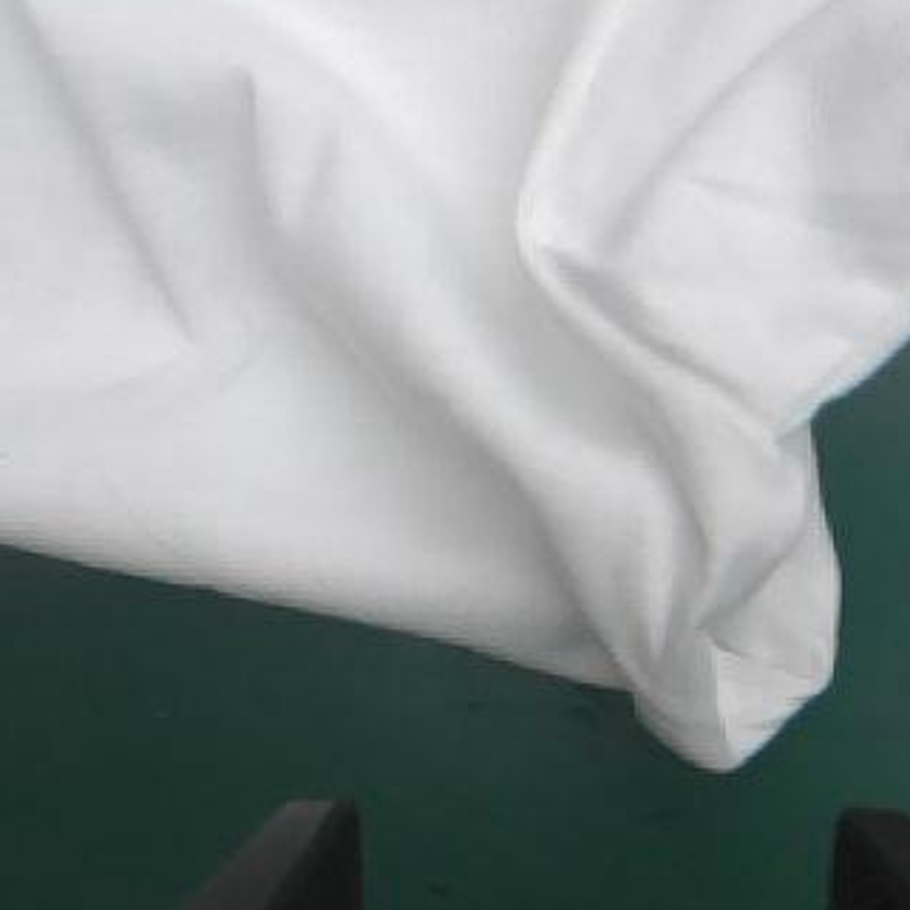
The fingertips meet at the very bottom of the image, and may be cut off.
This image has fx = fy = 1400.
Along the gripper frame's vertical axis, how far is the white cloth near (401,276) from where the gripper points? up 1.3 inches
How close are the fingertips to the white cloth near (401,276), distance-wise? 5.3 inches
